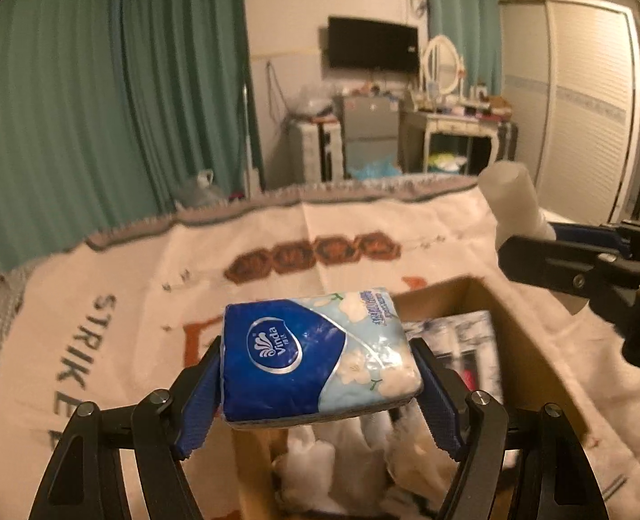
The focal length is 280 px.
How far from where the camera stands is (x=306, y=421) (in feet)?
0.282

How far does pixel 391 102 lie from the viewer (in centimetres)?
158.2

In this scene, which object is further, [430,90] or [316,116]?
[430,90]

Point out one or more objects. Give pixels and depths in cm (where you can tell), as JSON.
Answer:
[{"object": "open cardboard box", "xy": [541, 363], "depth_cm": 14.4}, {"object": "wardrobe", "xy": [586, 102]}, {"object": "printed pack", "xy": [465, 349], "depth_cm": 17.7}]

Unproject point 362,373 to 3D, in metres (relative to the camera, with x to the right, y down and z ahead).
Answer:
(0.015, 0.038, 0.088)

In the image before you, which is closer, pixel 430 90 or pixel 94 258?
pixel 94 258

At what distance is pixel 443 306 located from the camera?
0.230 metres

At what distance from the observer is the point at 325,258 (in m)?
0.392

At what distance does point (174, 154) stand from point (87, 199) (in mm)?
923

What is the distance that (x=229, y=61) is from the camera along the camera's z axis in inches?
60.29

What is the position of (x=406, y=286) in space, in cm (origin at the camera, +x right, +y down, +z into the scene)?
(11.4, 3.4, 35.4)

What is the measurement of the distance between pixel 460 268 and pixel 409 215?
153 millimetres

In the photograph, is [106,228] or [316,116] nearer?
[106,228]

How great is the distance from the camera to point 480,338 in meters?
0.179

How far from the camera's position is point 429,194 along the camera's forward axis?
54.6 cm

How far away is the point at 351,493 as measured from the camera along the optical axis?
148 millimetres

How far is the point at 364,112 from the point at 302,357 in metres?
1.795

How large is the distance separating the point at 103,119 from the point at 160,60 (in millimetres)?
655
